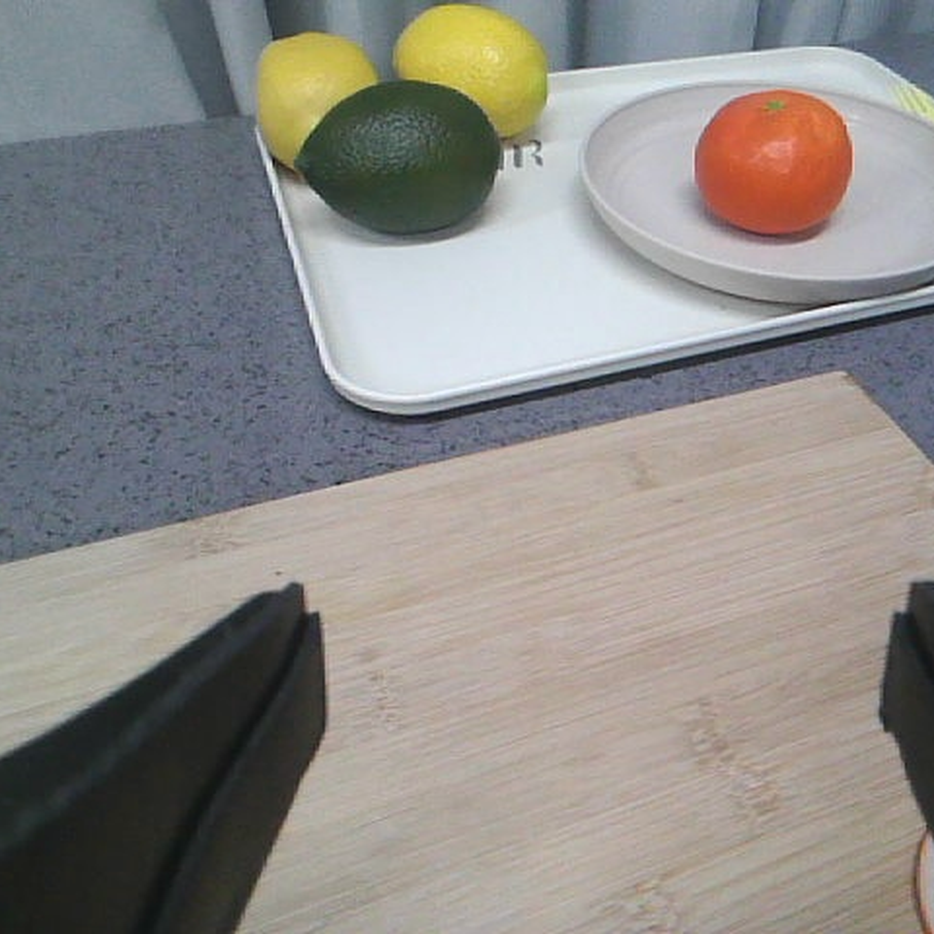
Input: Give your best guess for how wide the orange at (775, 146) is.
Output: 6.9 cm
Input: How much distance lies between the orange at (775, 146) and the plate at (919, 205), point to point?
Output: 11.2 cm
